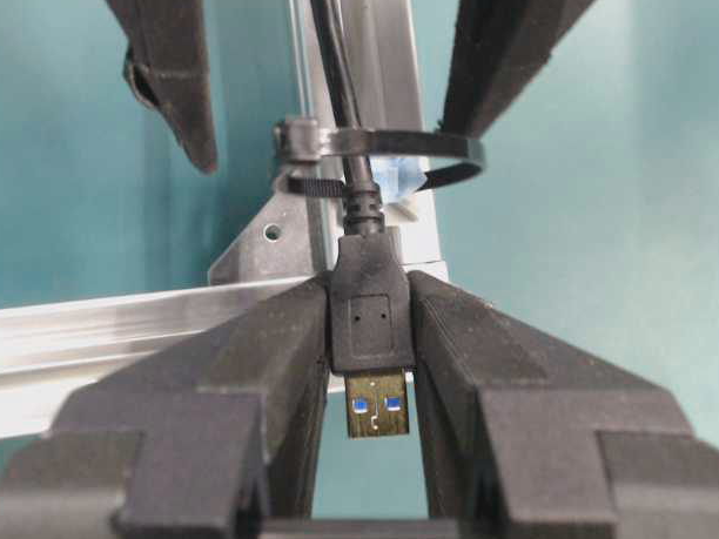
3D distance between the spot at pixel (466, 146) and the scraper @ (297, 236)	scraper not visible
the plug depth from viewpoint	12.9 centimeters
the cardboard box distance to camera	not in view
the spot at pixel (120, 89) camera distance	20.9 centimeters
